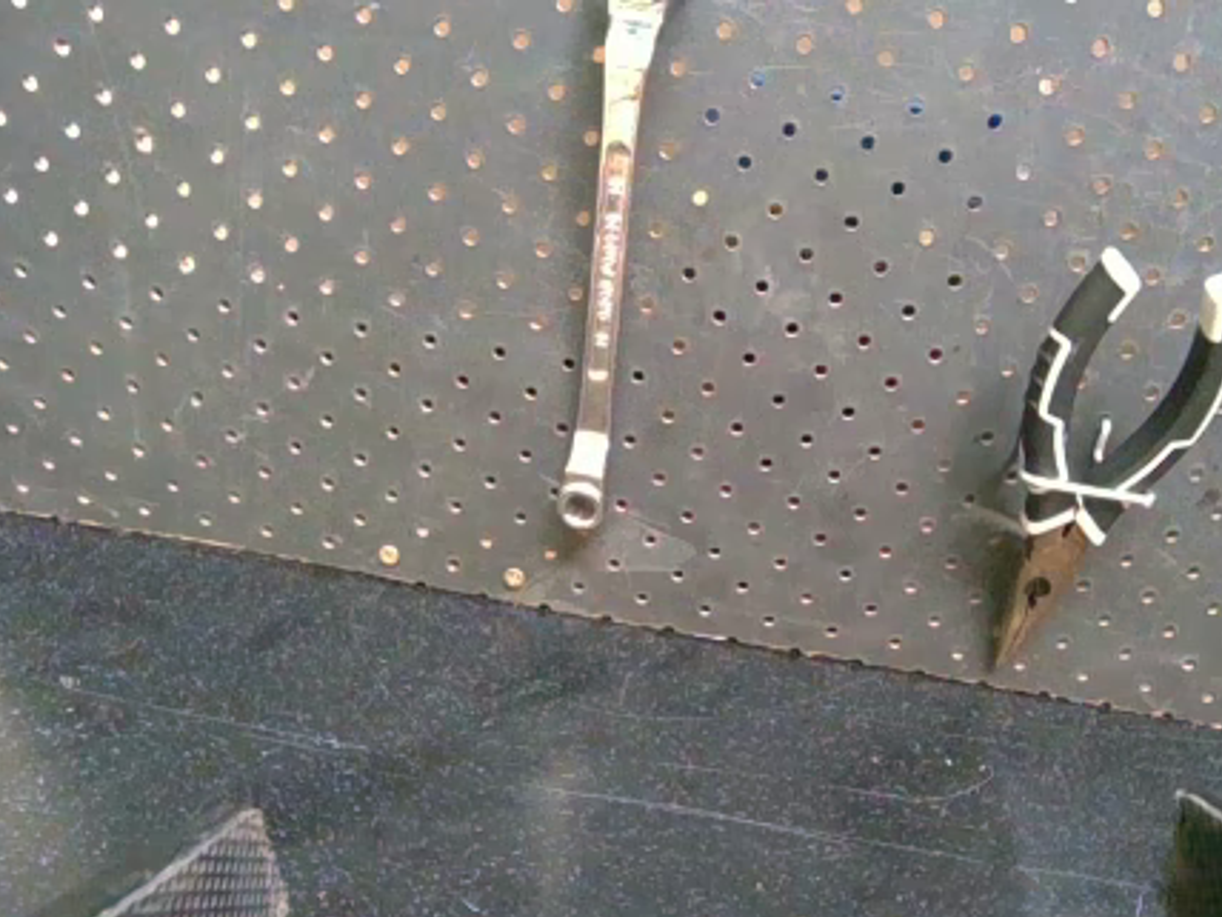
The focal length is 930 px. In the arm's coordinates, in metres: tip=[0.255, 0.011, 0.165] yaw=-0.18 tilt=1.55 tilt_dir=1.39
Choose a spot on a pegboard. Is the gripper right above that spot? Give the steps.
Pegboard: pixel (235, 258)
Spot straight below the gripper: below the image
Error right in the image: about -0.184 m
Error up in the image: about 0.256 m
Image right, in the arm's axes = (cos(yaw), sin(yaw)) = (cos(-0.18), sin(-0.18)) = (0.984, -0.179)
Image up, in the arm's axes = (-sin(yaw), cos(yaw)) = (0.179, 0.984)
Move = error right * image right + error up * image up = -0.184 * (0.984, -0.179) + 0.256 * (0.179, 0.984) = (-0.135, 0.285) m
Target = tip + move = (0.255, 0.011) + (-0.135, 0.285) = (0.120, 0.296) m
Length of the move = sqrt((-0.135)^2 + 0.285^2) = 0.315 m
Lined up (within 0.02 m)? 0.315 >= 0.02, so no
